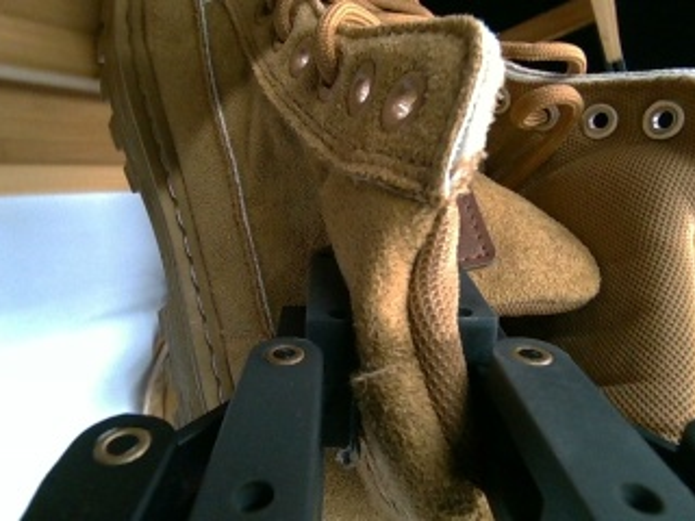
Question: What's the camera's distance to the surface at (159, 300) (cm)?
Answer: 42.0

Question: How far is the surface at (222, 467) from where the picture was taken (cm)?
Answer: 5.3

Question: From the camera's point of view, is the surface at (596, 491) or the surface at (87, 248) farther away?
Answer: surface at (87, 248)

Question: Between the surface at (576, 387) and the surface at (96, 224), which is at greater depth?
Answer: surface at (96, 224)

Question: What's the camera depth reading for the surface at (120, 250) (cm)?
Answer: 39.8

